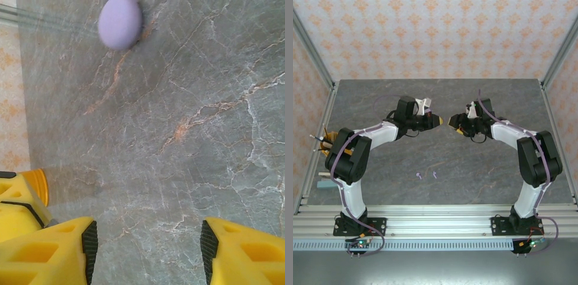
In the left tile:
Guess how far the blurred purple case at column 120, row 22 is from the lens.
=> 21.3 cm
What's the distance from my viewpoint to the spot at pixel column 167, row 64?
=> 19.7 cm
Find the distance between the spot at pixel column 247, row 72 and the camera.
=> 14.3 cm
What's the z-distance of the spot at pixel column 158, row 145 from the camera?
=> 21.6 cm
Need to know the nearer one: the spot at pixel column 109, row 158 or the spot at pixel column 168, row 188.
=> the spot at pixel column 168, row 188
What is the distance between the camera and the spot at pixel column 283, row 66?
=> 12.7 cm
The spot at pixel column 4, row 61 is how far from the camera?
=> 64.9 cm
